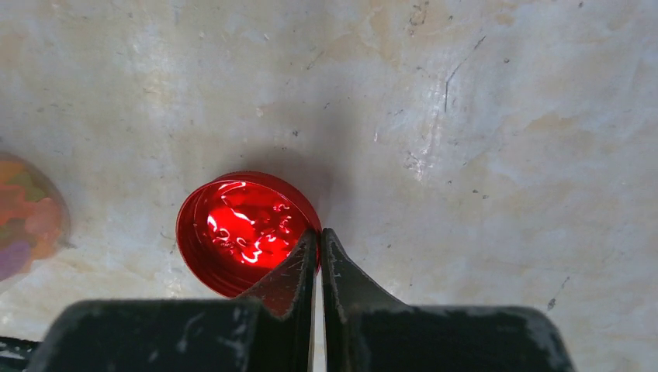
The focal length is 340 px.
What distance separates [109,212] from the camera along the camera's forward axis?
0.562ft

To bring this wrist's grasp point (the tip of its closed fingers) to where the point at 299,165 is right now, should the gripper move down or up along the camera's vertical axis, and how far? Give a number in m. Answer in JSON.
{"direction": "up", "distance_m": 0.031}

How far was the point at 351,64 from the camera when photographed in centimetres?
13.7

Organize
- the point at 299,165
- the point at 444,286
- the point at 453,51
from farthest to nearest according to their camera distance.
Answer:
the point at 444,286 > the point at 299,165 > the point at 453,51

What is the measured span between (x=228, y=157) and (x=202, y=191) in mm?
20

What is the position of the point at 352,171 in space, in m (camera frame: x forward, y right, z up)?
(0.154, 0.011, 0.008)

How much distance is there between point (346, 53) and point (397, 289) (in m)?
0.120

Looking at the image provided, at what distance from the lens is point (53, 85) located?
0.486 ft

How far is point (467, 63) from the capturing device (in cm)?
13.4

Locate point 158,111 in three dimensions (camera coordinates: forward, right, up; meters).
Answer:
(0.149, -0.076, 0.035)

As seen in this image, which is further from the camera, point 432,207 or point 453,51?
point 432,207

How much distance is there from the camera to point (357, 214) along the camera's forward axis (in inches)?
6.39

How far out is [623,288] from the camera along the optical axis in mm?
169

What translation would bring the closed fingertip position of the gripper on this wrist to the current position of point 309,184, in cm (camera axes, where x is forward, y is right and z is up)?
(0.9, -0.5, 2.2)

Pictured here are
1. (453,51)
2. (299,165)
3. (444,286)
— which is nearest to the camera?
(453,51)

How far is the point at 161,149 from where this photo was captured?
0.156 m

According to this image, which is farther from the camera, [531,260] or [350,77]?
[531,260]

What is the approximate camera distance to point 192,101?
0.482ft

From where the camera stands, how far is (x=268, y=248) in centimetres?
15.8

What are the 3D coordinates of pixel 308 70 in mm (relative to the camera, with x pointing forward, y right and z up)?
(139, -9, 49)

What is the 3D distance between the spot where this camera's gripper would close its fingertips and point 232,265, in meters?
0.049

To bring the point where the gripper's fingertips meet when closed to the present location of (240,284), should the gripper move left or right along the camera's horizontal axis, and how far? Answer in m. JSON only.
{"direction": "left", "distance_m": 0.039}

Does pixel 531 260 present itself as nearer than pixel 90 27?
No

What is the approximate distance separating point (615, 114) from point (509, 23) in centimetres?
6.0

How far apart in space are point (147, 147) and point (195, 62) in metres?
0.047

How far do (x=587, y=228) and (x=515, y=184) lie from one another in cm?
4.3

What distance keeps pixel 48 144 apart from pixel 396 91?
0.165 metres
